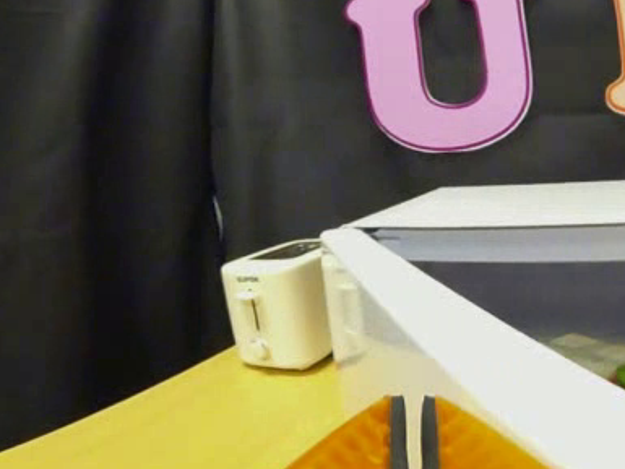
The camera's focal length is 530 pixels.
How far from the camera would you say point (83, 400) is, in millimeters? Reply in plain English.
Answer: The distance between the lens and point (83, 400) is 719 millimeters.
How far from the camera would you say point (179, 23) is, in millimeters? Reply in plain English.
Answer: The distance between the lens and point (179, 23) is 858 millimeters.
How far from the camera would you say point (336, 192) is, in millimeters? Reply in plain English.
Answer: The distance between the lens and point (336, 192) is 849 millimeters.
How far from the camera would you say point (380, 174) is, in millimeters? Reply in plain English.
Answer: The distance between the lens and point (380, 174) is 801 millimeters.
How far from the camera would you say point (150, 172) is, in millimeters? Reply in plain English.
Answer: The distance between the lens and point (150, 172) is 835 millimeters.
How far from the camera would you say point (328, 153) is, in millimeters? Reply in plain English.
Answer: The distance between the lens and point (328, 153) is 838 millimeters.
